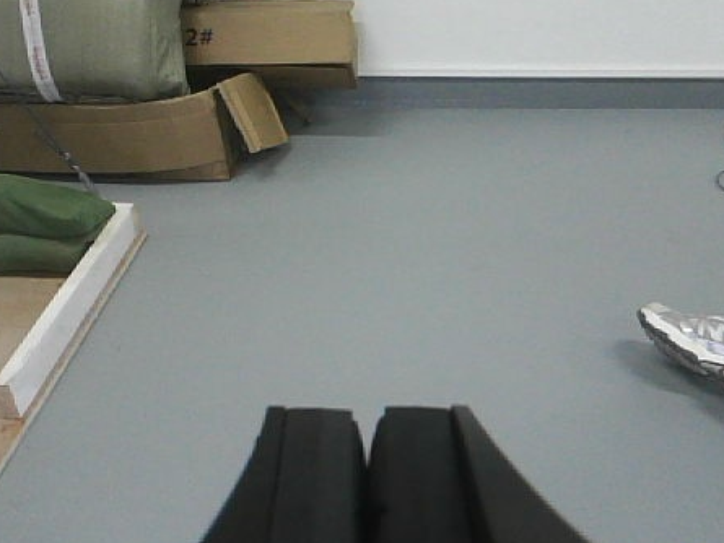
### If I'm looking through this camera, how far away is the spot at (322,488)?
0.11 metres.

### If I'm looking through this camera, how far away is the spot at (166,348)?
1.60 metres.

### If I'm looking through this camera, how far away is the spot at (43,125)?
2.05 metres.

